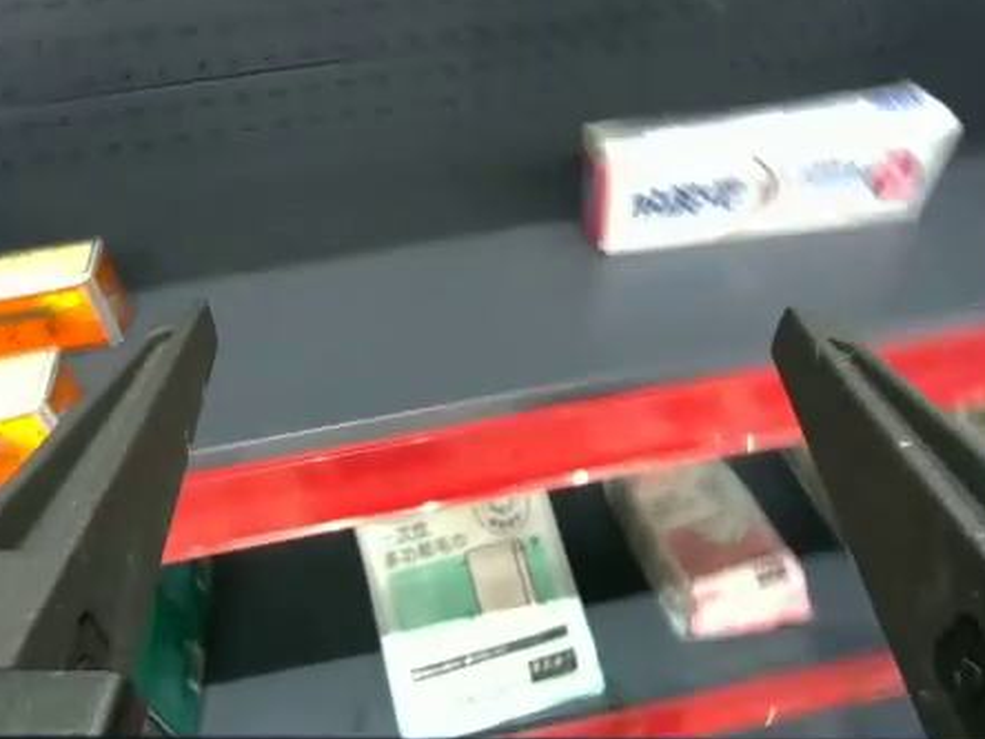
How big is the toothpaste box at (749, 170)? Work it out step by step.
Actual span ≈ 19.6 cm
Endpoints: (588, 191), (955, 144)
Apparent span = √((955 - 588)² + (191 - 144)²) = 370 px
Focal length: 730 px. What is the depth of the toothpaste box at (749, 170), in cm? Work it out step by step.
Depth = focal length × actual span / apparent span = 730 × 19.6 / 370 = 38.7 cm
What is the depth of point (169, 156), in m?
0.542
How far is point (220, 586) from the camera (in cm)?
73.6
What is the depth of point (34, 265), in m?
0.373
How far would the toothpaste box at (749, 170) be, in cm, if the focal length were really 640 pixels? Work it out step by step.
Depth = focal length × actual span / apparent span = 640 × 19.6 / 370 = 33.9 cm
